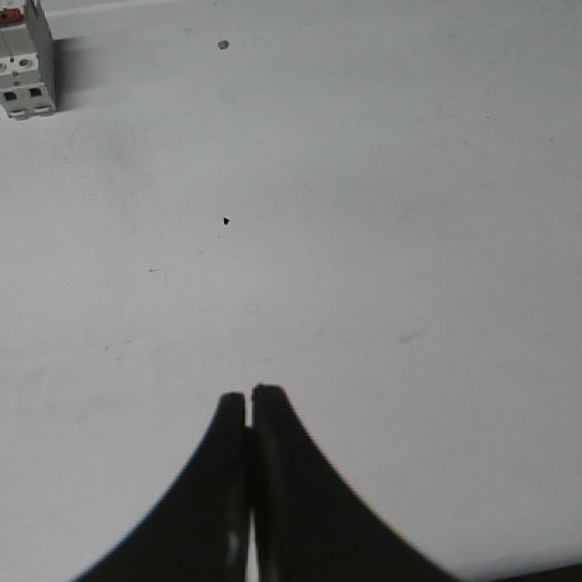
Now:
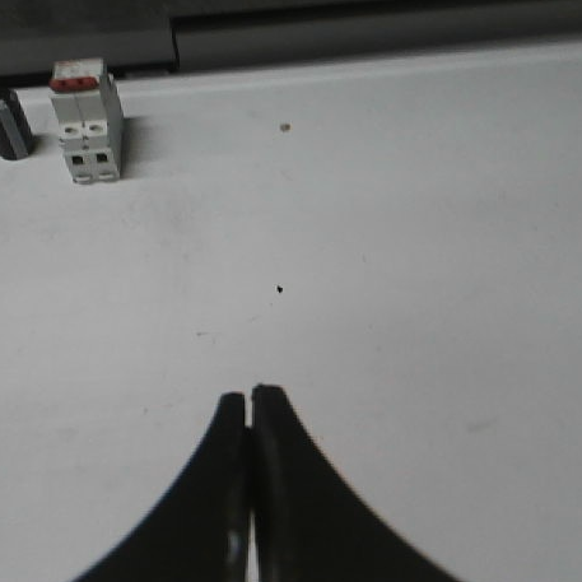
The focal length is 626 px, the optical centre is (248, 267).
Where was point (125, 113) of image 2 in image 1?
[55, 37]
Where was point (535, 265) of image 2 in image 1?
[464, 181]
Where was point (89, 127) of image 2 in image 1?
[19, 63]
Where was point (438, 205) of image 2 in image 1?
[375, 124]
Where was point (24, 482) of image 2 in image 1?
[0, 423]
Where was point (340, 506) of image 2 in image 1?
on the gripper
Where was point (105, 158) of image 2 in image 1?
[38, 92]
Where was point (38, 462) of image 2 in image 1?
[11, 404]
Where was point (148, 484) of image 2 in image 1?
[115, 416]
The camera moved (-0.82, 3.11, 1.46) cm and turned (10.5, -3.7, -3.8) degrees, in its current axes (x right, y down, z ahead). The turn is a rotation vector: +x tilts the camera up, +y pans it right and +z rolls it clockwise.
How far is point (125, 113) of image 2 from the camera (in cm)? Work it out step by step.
Same point in image 1: (55, 37)
Lens distortion: small
Corrected for the turn = (55, 37) rotated by (-10.5, 3.7, 3.8) degrees = (118, 153)
Shift in y = 153 - 113 = 40 px
Pixels from centre = 153 - 267 = -114 px
Depth = (focal length · move down - pixels from centre · move ahead) / shift = (626 · 3.11 - (-114) · 1.46) / 40 = (1946.86 - (-166.44)) / 40 = 2113.3 / 40 = 52.8 cm
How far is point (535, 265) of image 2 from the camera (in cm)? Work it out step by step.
Same point in image 1: (464, 181)
Lens distortion: small
Corrected for the turn = (464, 181) rotated by (-10.5, 3.7, 3.8) degrees = (510, 312)
Shift in y = 312 - 265 = 47 px
Pixels from centre = 312 - 267 = 45 px
Depth = (focal length · move down - pixels from centre · move ahead) / shift = (626 · 3.11 - 45 · 1.46) / 47 = (1946.86 - 65.7) / 47 = 1881.16 / 47 = 40.0 cm
